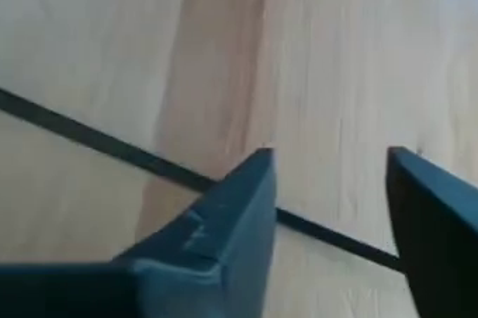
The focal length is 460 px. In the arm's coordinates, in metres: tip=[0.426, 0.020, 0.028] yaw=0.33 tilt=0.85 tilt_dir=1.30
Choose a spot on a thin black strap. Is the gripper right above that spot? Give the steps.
Thin black strap: pixel (10, 102)
Going straight down, the gripper lands at: (249, 186)
Offset right in the picture ≈ -0.070 m
Offset up in the picture ≈ 0.015 m
Picture right, in the arm's axes = (cos(yaw), sin(yaw)) = (cos(0.33), sin(0.33)) = (0.946, 0.324)
Picture up, in the arm's axes = (-sin(yaw), cos(yaw)) = (-0.324, 0.946)
Move = offset right × picture right + offset up × picture up = -0.070 × (0.946, 0.324) + 0.015 × (-0.324, 0.946) = (-0.071, -0.008) m
New position = tip + move = (0.426, 0.020) + (-0.071, -0.008) = (0.355, 0.012) m
Length of the move = √((-0.071)² + (-0.008)²) = 0.071 m
Lined up (within 0.02 m)? 0.071 ≥ 0.02, so no
